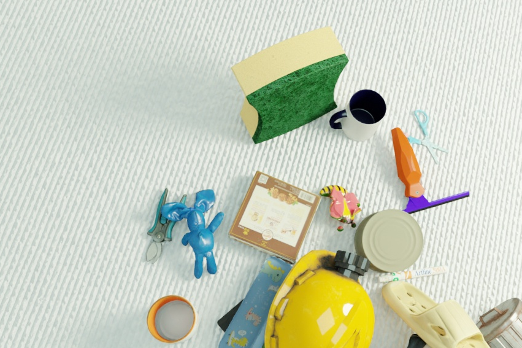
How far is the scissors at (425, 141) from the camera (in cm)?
124.9
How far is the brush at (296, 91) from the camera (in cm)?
109.0
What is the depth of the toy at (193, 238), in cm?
108.5
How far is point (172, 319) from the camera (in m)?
0.977
